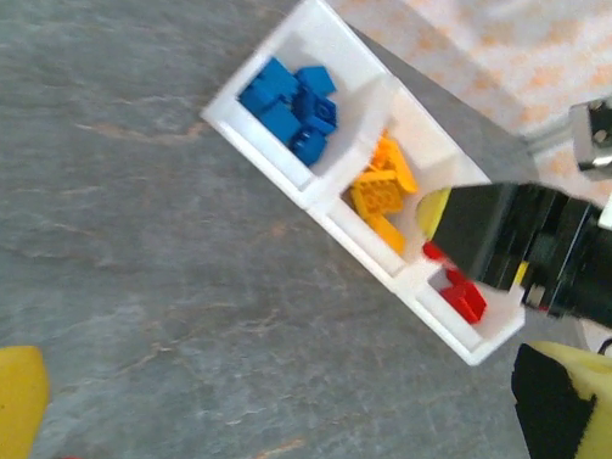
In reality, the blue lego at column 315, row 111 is 1.8 inches wide.
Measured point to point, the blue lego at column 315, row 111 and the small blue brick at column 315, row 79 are 1.9 inches apart.
